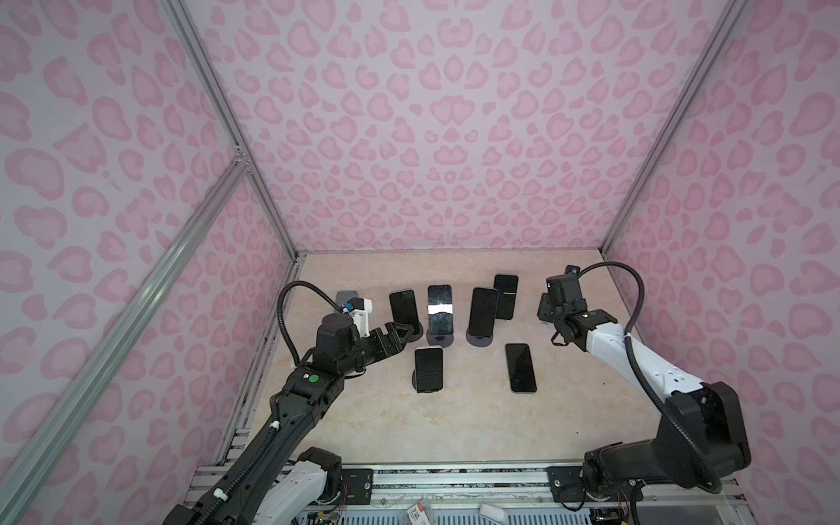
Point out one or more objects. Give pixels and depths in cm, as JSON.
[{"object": "blue-edged black phone", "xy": [484, 303], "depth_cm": 92.0}, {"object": "black front phone stand", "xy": [418, 391], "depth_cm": 86.1}, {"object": "purple-edged phone with glare", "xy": [440, 308], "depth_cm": 94.1}, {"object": "phone on left rear stand", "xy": [404, 305], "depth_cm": 91.3}]
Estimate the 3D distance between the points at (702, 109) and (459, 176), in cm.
63.8
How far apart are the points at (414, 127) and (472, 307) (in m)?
0.533
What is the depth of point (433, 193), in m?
1.076
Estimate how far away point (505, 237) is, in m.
1.229
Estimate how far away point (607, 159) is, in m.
0.990
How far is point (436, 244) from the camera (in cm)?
123.9
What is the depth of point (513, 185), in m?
1.065
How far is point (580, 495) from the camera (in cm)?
73.4
